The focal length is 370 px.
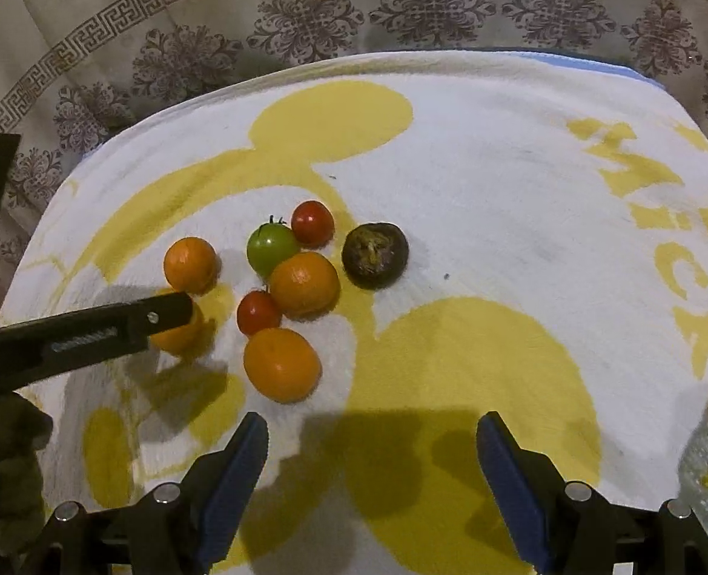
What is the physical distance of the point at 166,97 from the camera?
0.445m

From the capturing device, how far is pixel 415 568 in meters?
0.139

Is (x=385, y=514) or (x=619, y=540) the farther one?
(x=385, y=514)

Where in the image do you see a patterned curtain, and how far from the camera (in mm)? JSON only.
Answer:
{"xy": [313, 19], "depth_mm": 368}

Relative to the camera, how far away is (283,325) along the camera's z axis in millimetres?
221

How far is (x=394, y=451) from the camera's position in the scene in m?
0.172

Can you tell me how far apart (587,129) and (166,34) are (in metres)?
0.484

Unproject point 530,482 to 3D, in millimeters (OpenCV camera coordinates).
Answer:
(43, 46, 73)

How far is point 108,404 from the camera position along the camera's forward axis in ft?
0.711

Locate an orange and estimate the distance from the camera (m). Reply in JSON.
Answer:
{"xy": [281, 365], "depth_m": 0.179}

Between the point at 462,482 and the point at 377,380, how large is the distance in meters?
0.070

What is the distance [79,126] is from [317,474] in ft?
2.040

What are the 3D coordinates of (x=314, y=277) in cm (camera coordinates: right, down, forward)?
(-2.1, -0.5, 19.8)

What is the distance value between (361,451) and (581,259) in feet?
0.559

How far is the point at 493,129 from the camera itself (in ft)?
0.863

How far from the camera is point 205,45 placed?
0.371 metres

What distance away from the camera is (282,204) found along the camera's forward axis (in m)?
0.267

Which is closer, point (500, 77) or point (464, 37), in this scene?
point (500, 77)

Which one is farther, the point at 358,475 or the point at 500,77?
the point at 500,77
